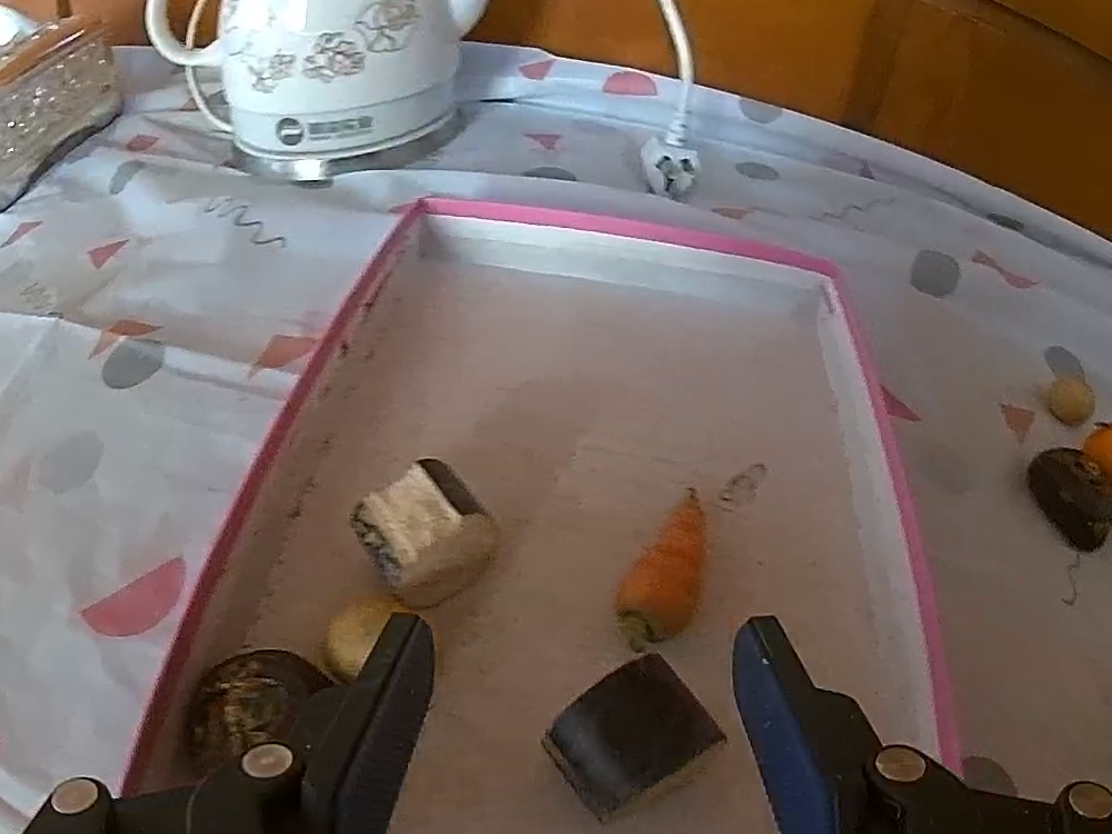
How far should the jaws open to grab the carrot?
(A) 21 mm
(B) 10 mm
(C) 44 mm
A
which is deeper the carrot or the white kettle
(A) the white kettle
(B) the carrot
A
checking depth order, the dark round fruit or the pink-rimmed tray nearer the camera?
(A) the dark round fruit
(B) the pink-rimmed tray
A
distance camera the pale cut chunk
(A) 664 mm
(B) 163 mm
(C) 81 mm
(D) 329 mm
B
